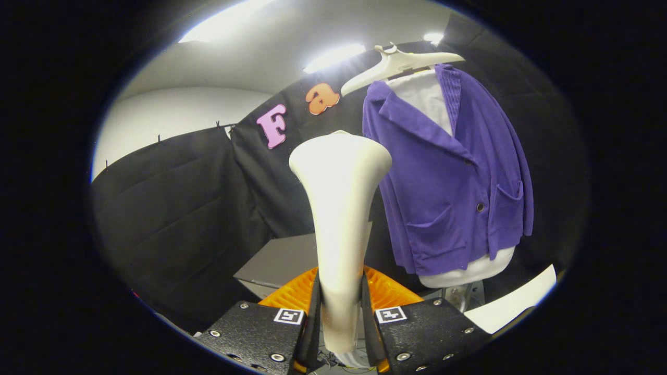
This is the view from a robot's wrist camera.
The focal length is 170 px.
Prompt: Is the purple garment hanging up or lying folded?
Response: Hanging up

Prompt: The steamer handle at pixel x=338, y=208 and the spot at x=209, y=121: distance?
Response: 1924 mm

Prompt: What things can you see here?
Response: Jacket, hanger, two letters, white gripped object, black curtain, ceiling lights

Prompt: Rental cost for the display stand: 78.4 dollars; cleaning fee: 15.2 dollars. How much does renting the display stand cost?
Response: Renting the display stand costs 78.4 dollars.

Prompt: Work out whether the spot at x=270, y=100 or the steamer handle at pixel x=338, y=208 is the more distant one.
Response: the spot at x=270, y=100

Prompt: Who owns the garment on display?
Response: The photo doesn't show who owns it, so I can't tell.

